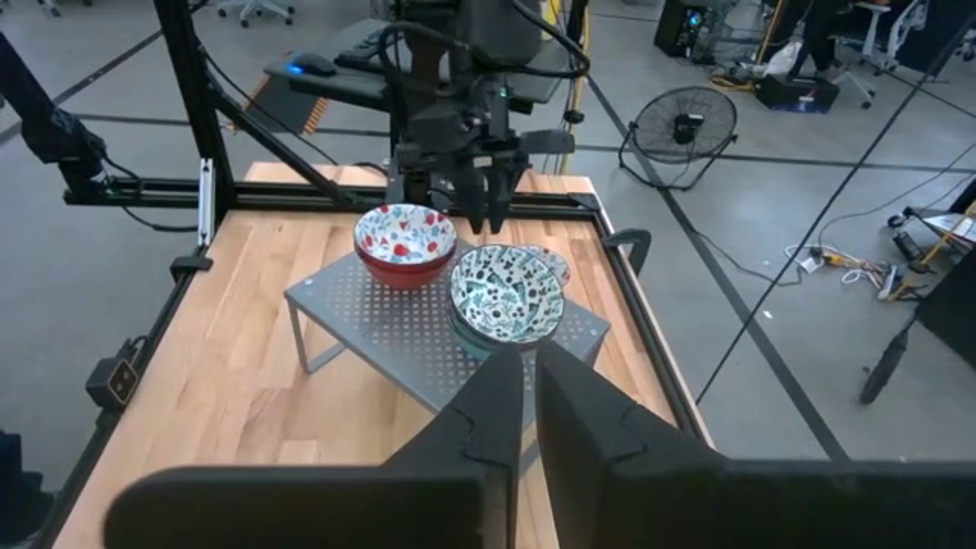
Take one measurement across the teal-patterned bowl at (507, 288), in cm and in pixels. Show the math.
True span ≈ 11.1 cm
Edge pixels: (452, 295), (561, 295)
Apparent span = 561 − 452 = 109 px
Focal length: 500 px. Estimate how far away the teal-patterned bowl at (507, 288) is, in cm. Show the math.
Depth = focal length × true span / apparent span = 500 × 11.1 / 109 = 50.9 cm
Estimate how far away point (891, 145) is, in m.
3.62
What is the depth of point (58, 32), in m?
3.44
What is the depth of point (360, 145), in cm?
280.8
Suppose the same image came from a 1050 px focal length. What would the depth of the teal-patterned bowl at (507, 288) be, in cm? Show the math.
Depth = focal length × true span / apparent span = 1050 × 11.1 / 109 = 106.9 cm
